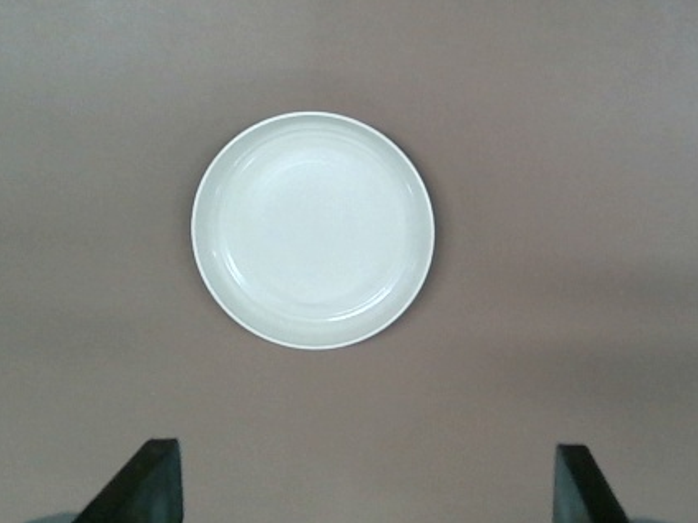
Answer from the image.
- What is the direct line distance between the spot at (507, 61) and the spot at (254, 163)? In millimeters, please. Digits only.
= 226
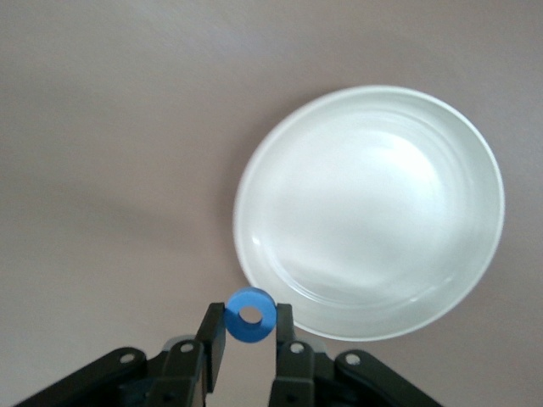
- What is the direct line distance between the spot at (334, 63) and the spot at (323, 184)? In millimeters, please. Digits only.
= 88
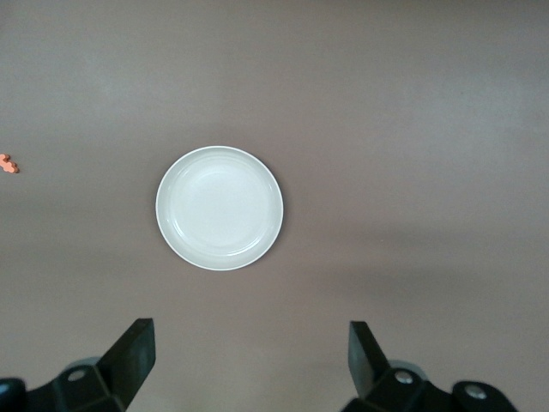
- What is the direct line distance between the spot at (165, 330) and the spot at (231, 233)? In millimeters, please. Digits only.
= 214
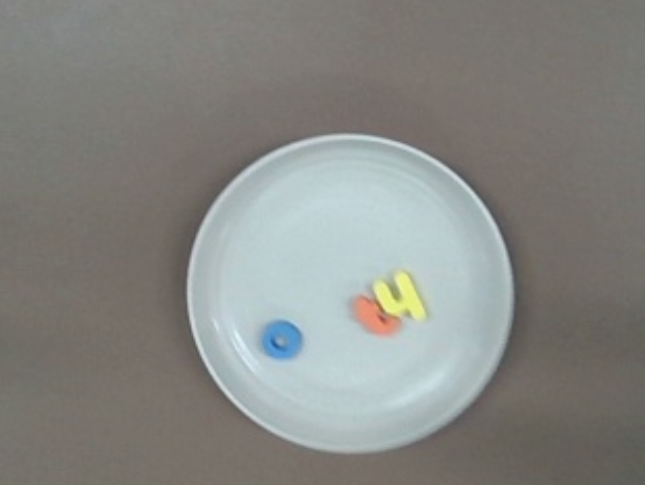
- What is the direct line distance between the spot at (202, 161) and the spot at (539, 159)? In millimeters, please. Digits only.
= 208
